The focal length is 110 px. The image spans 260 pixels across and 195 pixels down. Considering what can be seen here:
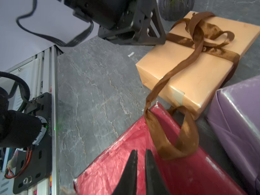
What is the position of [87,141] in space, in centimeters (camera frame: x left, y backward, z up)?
(8.6, -23.4, -8.4)

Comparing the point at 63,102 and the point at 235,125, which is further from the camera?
the point at 63,102

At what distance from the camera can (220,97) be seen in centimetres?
12.2

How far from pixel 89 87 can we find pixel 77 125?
0.298 feet

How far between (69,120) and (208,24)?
0.33 m

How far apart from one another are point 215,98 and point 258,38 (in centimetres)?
22.4

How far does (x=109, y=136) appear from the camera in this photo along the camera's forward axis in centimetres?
22.3

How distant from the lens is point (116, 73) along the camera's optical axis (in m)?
0.29

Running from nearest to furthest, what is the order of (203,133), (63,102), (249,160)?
(249,160), (203,133), (63,102)

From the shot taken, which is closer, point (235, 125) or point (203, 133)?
point (235, 125)

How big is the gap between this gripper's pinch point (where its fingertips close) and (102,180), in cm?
6.0

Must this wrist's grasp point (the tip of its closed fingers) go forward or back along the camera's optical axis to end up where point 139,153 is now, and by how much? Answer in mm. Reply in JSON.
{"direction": "forward", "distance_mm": 27}

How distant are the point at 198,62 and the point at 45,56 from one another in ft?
1.65

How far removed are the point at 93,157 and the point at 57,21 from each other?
1.401ft

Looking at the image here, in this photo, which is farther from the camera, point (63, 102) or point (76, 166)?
point (63, 102)

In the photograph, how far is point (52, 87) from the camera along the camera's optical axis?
344 mm

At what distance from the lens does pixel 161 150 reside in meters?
0.11

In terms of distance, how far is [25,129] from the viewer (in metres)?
0.24

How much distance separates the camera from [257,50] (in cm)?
20.1

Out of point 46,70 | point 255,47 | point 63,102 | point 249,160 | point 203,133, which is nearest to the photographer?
point 249,160

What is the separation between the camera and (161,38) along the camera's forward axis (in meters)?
0.18

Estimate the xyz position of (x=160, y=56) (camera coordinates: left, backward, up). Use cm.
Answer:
(-5.4, -18.4, 6.7)

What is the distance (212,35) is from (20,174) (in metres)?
0.43

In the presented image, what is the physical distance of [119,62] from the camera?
305 mm

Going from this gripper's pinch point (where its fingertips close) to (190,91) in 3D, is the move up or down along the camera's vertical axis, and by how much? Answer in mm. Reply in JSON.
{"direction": "up", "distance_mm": 55}

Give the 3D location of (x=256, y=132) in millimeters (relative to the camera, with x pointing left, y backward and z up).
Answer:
(-118, -92, -31)

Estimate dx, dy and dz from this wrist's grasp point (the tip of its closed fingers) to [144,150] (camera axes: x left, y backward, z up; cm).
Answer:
(-0.7, -2.7, -0.7)
